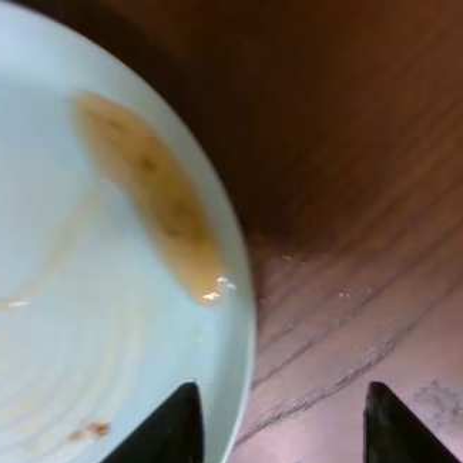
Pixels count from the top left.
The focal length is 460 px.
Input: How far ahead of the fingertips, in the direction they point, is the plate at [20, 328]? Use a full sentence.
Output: The along-axis distance from the fingertips to the plate works out to 56 millimetres.
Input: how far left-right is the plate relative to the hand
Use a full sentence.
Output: In the left-right direction, the plate is displaced from the claw by 85 millimetres to the left.
